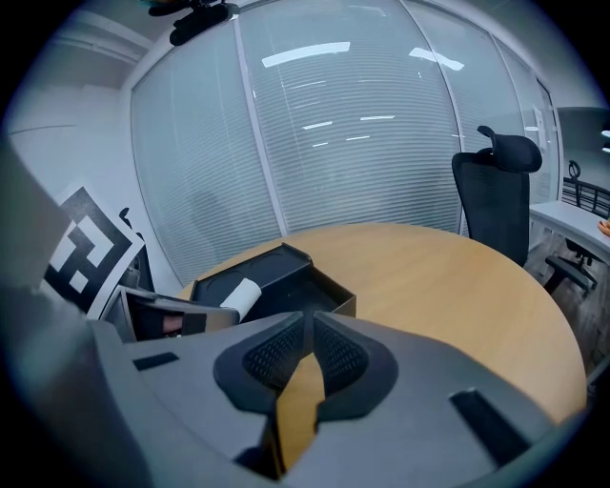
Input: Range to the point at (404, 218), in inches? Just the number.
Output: 27.7
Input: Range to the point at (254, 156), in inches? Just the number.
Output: 24.7
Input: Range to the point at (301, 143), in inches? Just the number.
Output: 23.5
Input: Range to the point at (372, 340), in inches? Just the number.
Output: 2.4
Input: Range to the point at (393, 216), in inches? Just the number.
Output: 27.7
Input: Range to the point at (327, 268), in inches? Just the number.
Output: 14.5
